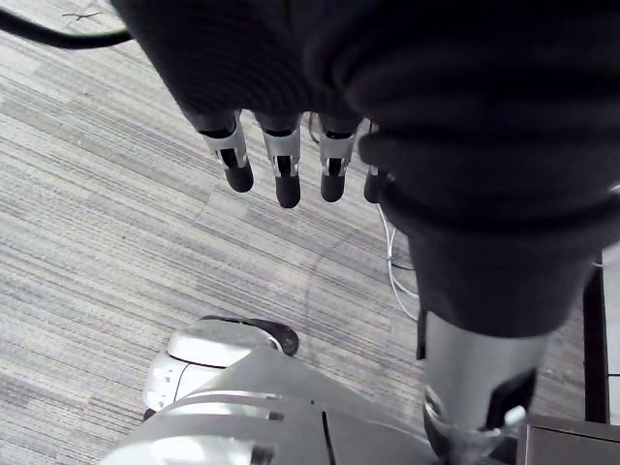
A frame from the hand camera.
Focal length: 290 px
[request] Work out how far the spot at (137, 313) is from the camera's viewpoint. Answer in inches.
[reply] Somewhere near 20.3 in.
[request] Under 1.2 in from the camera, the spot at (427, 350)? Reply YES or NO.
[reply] NO
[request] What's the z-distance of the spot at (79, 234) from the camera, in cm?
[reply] The spot at (79, 234) sits about 52.4 cm away.
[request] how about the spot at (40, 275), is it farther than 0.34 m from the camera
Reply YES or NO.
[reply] YES
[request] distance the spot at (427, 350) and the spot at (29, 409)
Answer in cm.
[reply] About 62.5 cm.
